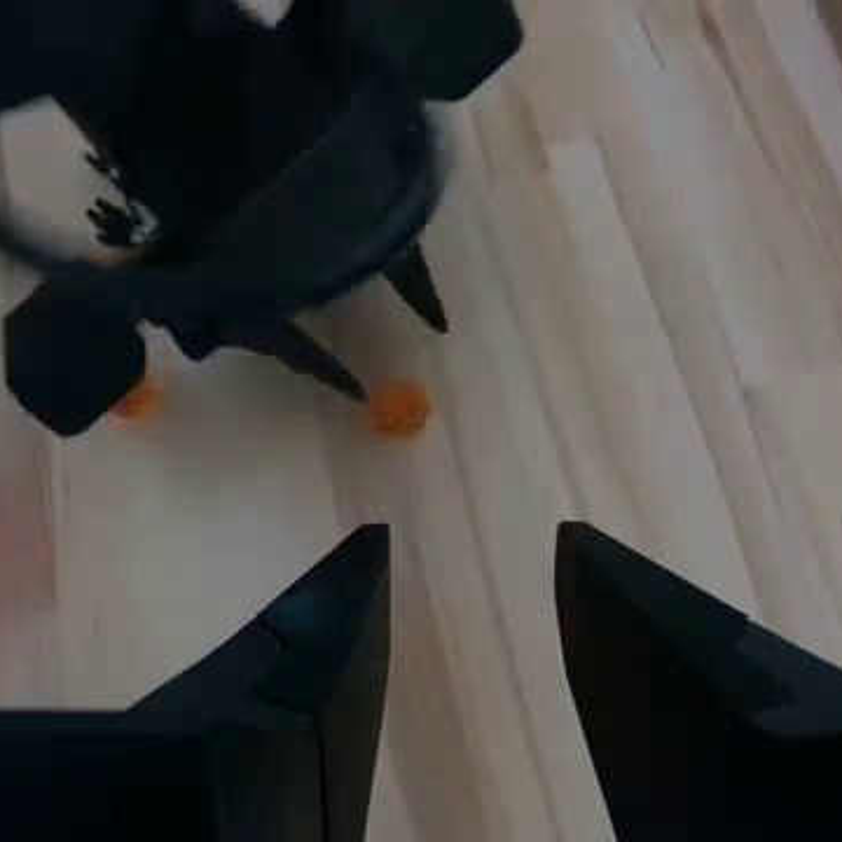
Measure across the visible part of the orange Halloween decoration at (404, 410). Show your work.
Physical span ≈ 2.3 cm
Edge pixels: (373, 410), (431, 410)
Span in pixels = 431 − 373 = 58 px
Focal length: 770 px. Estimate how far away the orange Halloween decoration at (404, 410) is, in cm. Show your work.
Distance = focal length × physical span ÷ span in pixels = 770 × 2.3 ÷ 58 = 30.5 cm
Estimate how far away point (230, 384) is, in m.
0.311
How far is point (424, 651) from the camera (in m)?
0.282
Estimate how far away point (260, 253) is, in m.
0.172
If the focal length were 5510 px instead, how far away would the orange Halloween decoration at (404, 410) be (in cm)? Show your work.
Distance = focal length × physical span ÷ span in pixels = 5510 × 2.3 ÷ 58 = 218.5 cm
